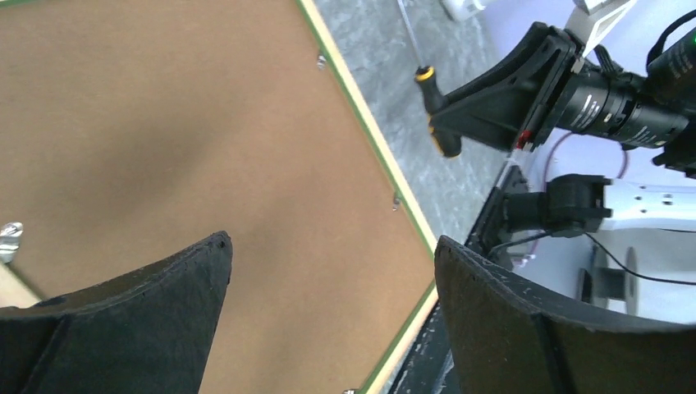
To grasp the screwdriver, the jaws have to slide right.
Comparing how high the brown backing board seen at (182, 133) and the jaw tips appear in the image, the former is higher.
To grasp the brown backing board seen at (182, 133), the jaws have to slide left.
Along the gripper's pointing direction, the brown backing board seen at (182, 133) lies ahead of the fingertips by 13.0 cm.
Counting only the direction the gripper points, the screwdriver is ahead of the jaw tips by 18.9 cm.
